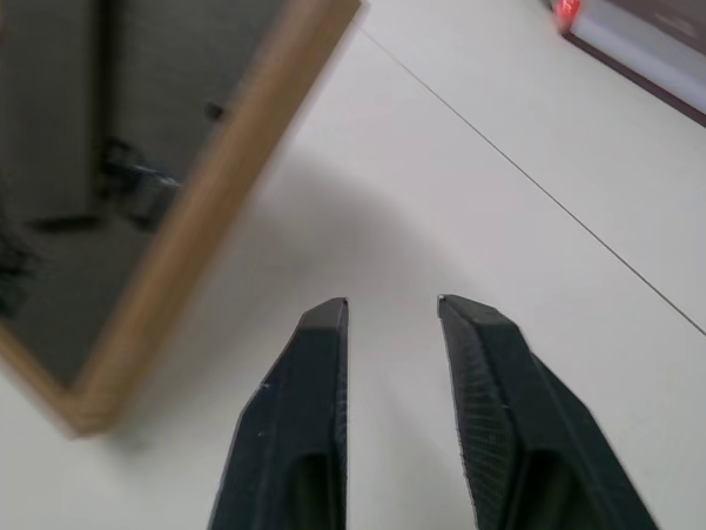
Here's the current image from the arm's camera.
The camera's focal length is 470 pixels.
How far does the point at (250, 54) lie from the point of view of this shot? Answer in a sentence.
The scene depth at the point at (250, 54) is 124 mm.
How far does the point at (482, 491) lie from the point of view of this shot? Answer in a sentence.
The scene depth at the point at (482, 491) is 71 mm.
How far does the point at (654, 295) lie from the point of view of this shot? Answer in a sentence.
The scene depth at the point at (654, 295) is 228 mm.
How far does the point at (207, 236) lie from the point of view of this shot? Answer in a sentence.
The scene depth at the point at (207, 236) is 132 mm.
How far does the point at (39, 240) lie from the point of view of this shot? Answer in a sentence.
The scene depth at the point at (39, 240) is 148 mm.
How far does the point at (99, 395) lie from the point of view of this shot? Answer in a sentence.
The scene depth at the point at (99, 395) is 139 mm.
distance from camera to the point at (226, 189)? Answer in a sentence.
The scene depth at the point at (226, 189) is 128 mm.
